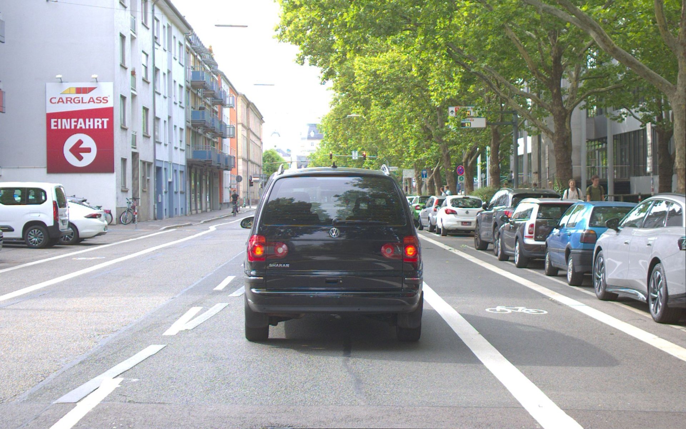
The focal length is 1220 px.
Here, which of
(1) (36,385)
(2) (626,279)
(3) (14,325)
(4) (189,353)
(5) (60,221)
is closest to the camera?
(1) (36,385)

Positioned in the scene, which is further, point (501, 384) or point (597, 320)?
point (597, 320)

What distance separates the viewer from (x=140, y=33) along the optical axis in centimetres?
5864

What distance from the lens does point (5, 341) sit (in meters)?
12.2

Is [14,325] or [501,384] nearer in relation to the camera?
[501,384]

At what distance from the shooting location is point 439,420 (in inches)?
319

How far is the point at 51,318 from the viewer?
14.4 m

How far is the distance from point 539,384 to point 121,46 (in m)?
47.2

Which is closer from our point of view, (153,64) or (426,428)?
(426,428)

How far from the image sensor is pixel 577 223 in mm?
21080

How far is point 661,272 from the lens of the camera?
48.5 feet

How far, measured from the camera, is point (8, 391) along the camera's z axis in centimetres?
911

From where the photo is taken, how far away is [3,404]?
8622mm

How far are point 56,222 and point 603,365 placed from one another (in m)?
25.8

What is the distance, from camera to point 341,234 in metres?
11.0

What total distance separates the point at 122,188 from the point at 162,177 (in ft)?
39.5

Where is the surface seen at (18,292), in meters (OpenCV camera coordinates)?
(-4.91, 1.25, 18.64)

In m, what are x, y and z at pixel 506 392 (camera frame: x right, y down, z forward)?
(1.27, 1.38, 9.36)

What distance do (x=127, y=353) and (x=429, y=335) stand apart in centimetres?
280

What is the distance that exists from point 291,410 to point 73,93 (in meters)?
48.3

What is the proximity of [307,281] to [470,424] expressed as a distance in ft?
11.0

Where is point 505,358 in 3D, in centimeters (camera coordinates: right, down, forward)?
(151, 134, 1120)

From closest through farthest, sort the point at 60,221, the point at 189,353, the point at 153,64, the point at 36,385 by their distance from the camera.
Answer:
the point at 36,385 → the point at 189,353 → the point at 60,221 → the point at 153,64
